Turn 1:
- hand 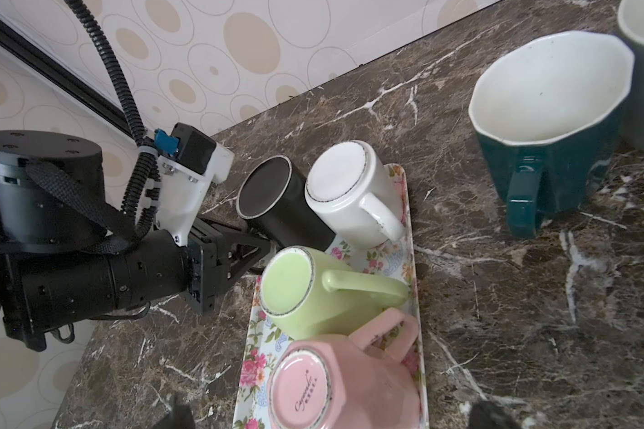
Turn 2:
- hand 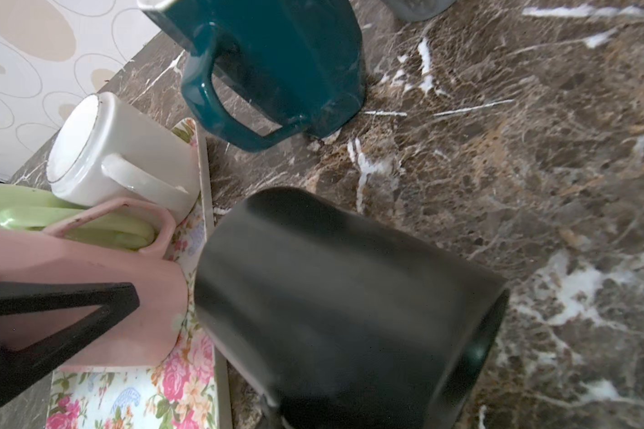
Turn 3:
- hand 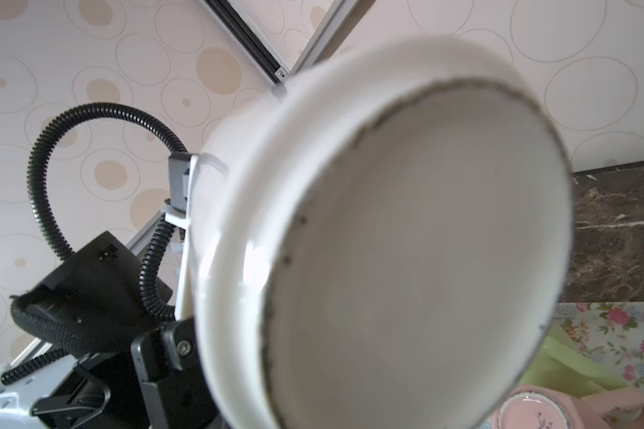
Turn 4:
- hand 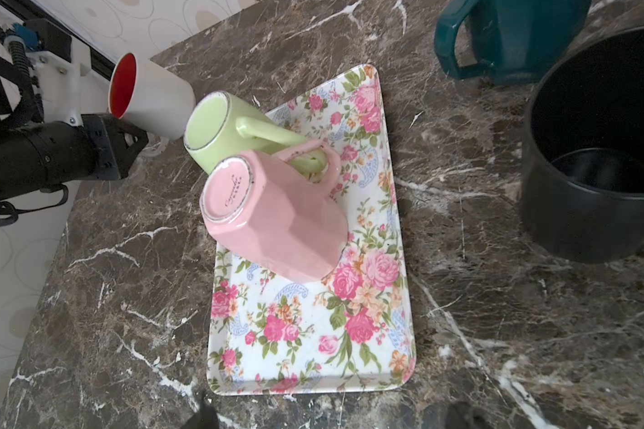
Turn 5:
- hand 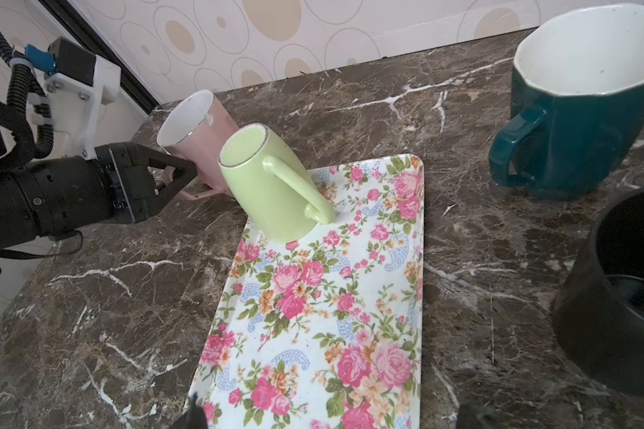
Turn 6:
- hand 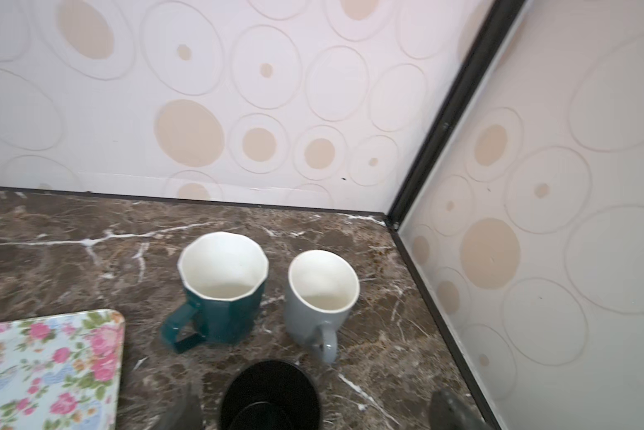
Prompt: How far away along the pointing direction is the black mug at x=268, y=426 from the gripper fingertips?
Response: About 0.11 meters.

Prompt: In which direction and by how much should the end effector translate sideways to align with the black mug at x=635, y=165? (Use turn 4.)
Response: 0.19 meters right.

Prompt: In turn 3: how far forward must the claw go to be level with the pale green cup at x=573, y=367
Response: About 0.12 meters.

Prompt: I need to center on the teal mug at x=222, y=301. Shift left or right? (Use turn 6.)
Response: Left.

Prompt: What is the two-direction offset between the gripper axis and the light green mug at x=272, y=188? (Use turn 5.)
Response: 0.06 meters left and 0.00 meters up.

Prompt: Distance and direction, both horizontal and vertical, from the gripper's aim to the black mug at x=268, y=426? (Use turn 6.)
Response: 0.05 meters left and 0.19 meters down.

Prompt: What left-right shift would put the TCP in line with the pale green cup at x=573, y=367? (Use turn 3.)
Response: 0.19 meters right.

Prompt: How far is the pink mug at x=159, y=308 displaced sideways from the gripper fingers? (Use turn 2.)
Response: 0.12 meters left.

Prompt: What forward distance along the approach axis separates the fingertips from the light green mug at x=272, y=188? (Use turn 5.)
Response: About 0.23 meters.

